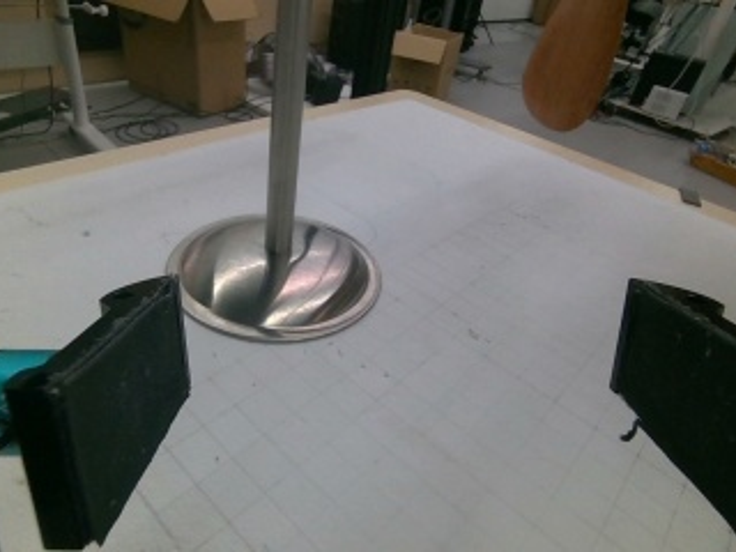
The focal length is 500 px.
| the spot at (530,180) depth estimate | 564 mm |
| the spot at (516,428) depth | 275 mm |
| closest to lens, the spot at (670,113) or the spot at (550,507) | The spot at (550,507) |
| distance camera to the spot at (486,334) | 335 mm |
